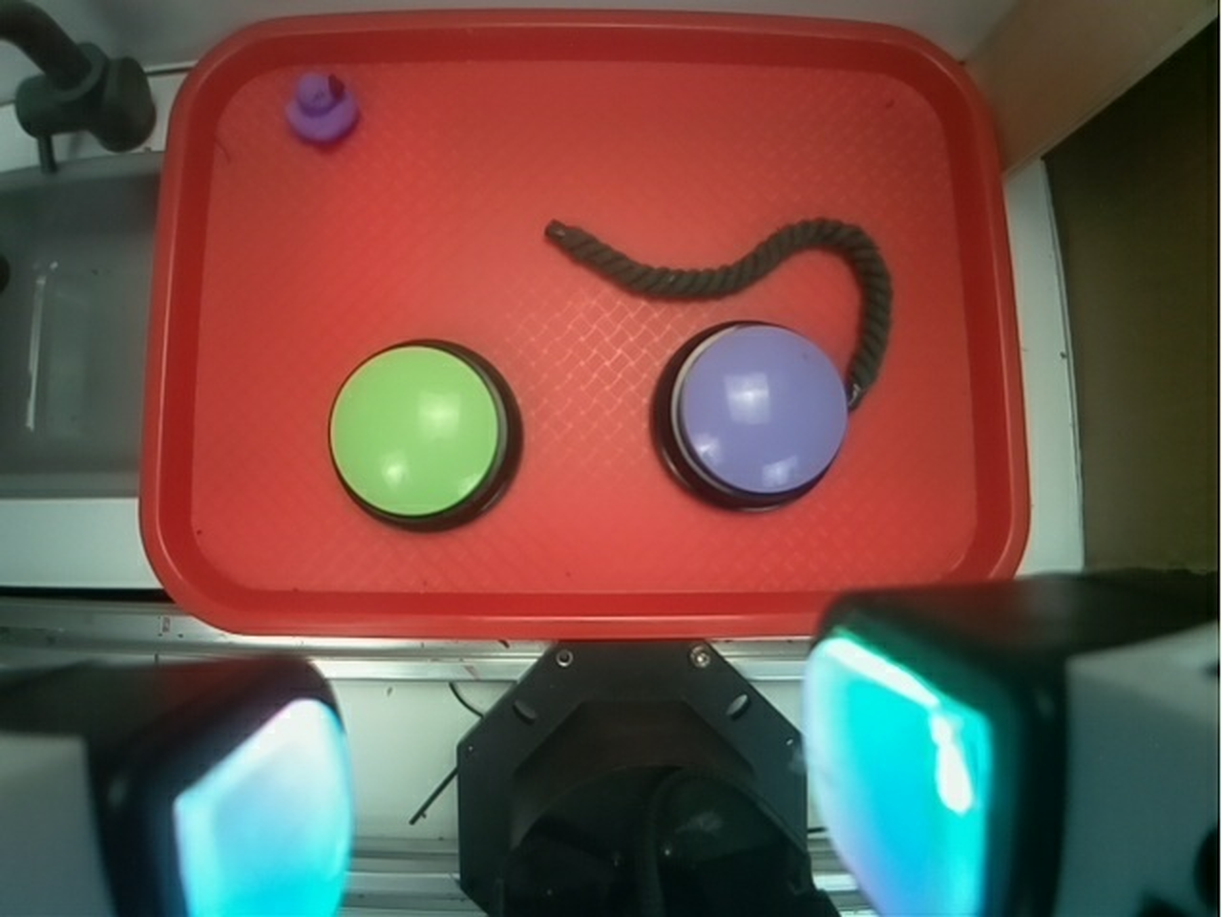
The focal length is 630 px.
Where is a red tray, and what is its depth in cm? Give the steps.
Location: (575, 572)
Opposite edges: (153, 324), (1014, 324)
Size in pixels = 1014 − 153 = 861 px
Real size ≈ 40.5 cm
Distance = focal length × real size / size in pixels = 630 × 40.5 / 861 = 29.6 cm
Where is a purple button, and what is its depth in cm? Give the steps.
Location: (758, 411)
Opposite edges: (678, 372), (837, 451)
Size in pixels = √((837 − 678)² + (451 − 372)²) = 178 px
Real size ≈ 7.4 cm
Distance = focal length × real size / size in pixels = 630 × 7.4 / 178 = 26.2 cm
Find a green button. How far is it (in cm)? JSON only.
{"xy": [419, 432], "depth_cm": 25.6}
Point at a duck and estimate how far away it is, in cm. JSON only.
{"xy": [319, 109], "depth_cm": 28.3}
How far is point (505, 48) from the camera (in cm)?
30.2
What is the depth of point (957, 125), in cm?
30.7
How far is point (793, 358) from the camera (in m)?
0.258
